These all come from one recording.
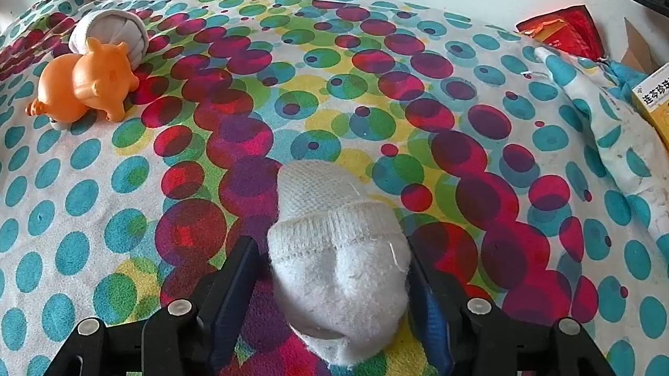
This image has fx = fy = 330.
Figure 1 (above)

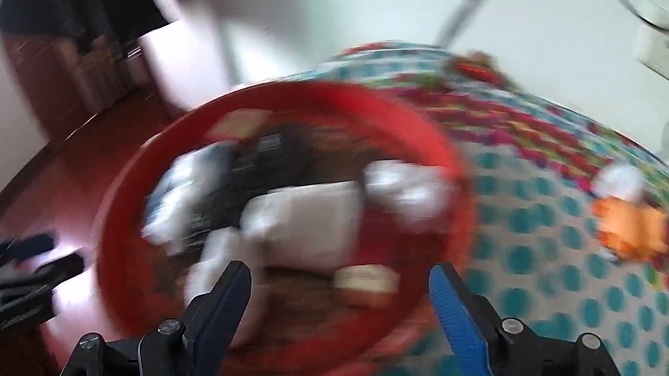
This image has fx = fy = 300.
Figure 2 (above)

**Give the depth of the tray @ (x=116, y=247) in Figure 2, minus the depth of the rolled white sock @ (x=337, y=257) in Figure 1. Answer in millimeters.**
125 mm

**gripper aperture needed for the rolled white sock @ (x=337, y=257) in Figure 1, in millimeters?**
~43 mm

